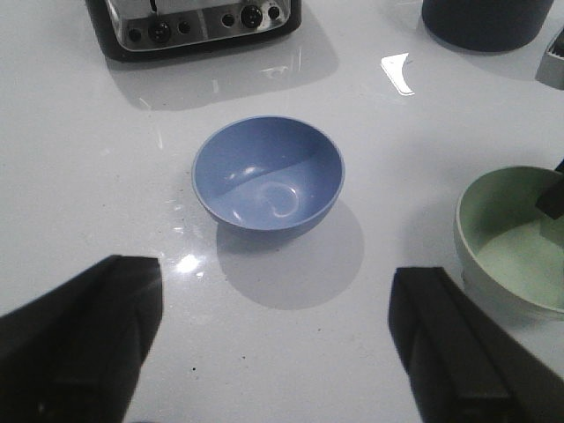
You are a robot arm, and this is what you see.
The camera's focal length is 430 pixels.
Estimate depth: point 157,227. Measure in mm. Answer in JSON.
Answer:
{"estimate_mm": 407}
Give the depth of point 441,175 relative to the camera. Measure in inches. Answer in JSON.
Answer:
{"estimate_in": 17.4}
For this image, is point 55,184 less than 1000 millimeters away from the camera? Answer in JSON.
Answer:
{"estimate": true}
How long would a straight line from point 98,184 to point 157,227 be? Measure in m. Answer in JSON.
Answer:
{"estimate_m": 0.087}
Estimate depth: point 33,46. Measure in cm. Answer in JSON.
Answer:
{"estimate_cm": 59.4}
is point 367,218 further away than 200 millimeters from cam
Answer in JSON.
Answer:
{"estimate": true}
